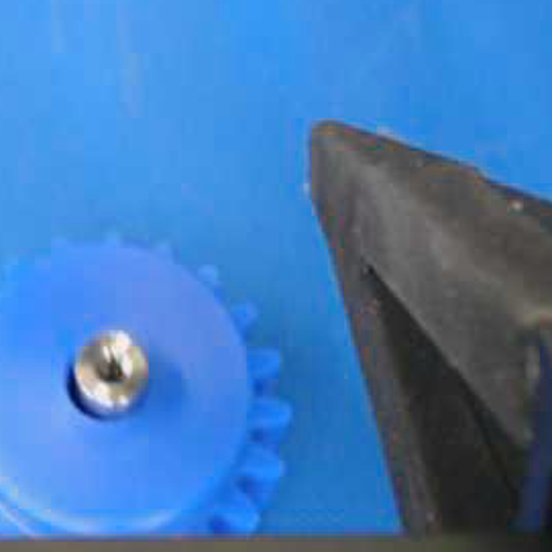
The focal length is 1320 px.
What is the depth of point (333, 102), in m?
0.297
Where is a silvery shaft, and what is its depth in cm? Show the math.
Position in the image: (111, 369)
Edge pixels: (107, 330), (107, 418)
Size in the image = 418 - 330 = 88 px
Physical size: about 1.4 cm
Depth = focal length * physical size / size in the image = 1320 * 1.4 / 88 = 21.0 cm
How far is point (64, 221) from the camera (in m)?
0.282
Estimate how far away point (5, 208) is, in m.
0.284
